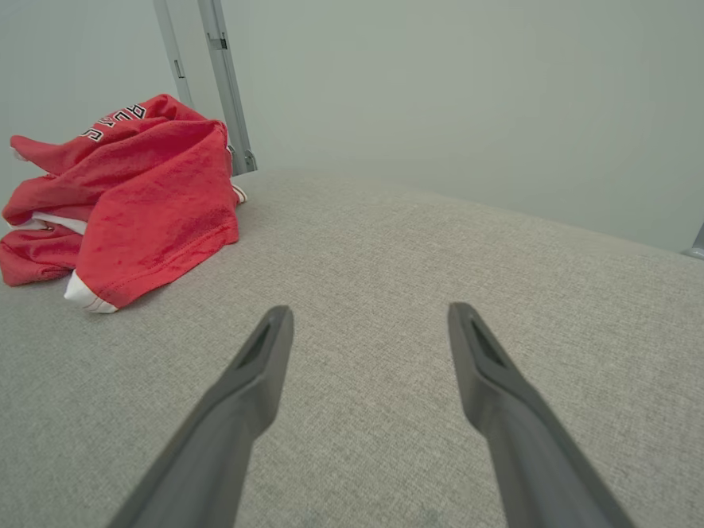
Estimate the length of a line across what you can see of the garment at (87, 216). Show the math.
Physical size ≈ 21.9 cm
Opposite edges: (1, 241), (229, 177)
Size in the image = √((229 − 1)² + (241 − 177)²) = 237 px
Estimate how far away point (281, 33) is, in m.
0.795
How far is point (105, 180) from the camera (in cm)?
30.5
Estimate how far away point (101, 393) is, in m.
0.229
